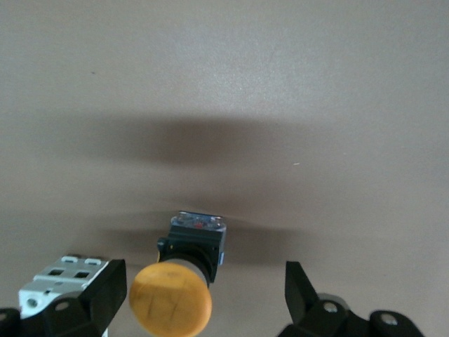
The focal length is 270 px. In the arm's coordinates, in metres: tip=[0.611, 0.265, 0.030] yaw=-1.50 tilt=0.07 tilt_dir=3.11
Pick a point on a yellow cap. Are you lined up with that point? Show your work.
Yellow cap: at (171, 300)
Spot straight below the gripper: (208, 268)
Error right in the picture: about -0.014 m
Error up in the picture: about 0.010 m, ignoring height (the point only appears below the landing spot because of the viewpoint)
Picture right, in the arm's axes = (cos(yaw), sin(yaw)) = (cos(-1.50), sin(-1.50)) = (0.071, -0.997)
Picture up, in the arm's axes = (-sin(yaw), cos(yaw)) = (0.997, 0.071)
Move = error right * picture right + error up * picture up = -0.014 * (0.071, -0.997) + 0.010 * (0.997, 0.071) = (0.009, 0.015) m
Target = tip + move = (0.611, 0.265) + (0.009, 0.015) = (0.620, 0.280) m
Length of the move = sqrt(0.009^2 + 0.015^2) = 0.017 m
Lined up (within 0.02 m)? 0.017 < 0.02, so yes
